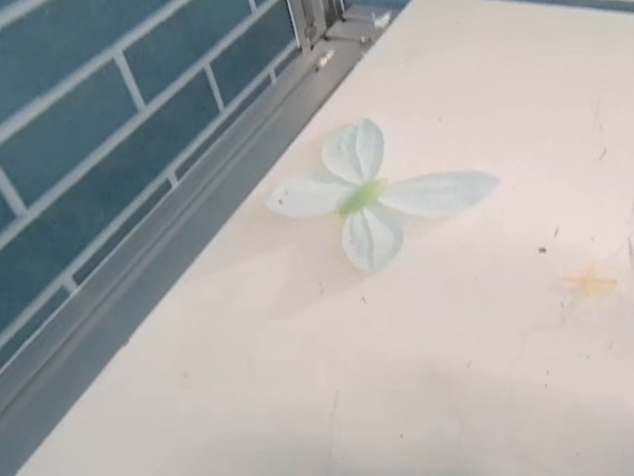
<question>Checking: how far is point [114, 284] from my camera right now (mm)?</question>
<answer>347 mm</answer>
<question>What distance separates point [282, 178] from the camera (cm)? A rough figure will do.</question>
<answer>35 cm</answer>
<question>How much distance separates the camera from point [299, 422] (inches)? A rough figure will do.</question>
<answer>10 in</answer>
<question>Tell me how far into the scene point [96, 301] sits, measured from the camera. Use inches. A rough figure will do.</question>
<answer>14 in</answer>
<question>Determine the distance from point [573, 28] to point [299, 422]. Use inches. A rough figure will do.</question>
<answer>12 in</answer>
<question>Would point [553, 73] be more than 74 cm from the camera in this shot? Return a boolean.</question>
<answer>false</answer>
